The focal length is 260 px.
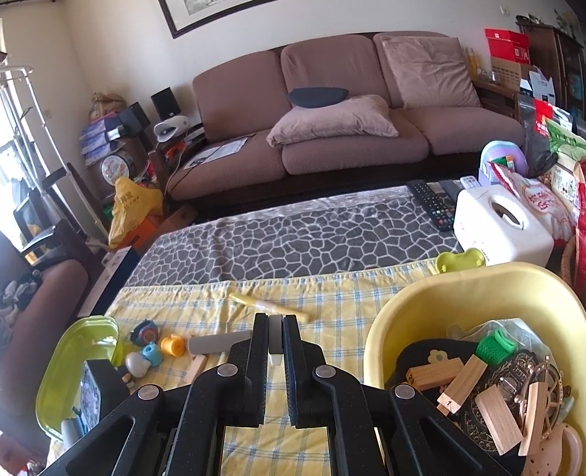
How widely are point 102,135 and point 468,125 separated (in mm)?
2221

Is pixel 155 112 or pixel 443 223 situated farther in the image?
pixel 155 112

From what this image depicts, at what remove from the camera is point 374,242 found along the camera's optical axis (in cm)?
46.0

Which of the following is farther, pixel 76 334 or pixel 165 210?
pixel 165 210

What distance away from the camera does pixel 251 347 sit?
90mm

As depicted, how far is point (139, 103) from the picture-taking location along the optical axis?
1.56 m

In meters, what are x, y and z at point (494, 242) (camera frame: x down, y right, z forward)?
(0.002, 0.283, 0.278)

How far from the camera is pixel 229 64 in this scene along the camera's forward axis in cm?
134.3

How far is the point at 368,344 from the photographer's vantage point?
0.16m

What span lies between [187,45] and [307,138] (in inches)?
50.73

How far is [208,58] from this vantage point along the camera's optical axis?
4.554 ft

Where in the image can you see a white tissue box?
(501, 223)

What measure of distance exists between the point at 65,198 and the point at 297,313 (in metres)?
1.81

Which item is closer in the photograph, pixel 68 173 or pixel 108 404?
pixel 108 404

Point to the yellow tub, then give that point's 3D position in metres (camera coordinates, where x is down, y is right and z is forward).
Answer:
(380, 331), at (0.063, 0.061, 0.161)

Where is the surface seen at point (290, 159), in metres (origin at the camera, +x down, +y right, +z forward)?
(-0.326, -0.006, 1.035)

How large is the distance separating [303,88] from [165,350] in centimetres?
114.0

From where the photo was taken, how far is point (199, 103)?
4.849ft

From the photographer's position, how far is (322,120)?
933mm
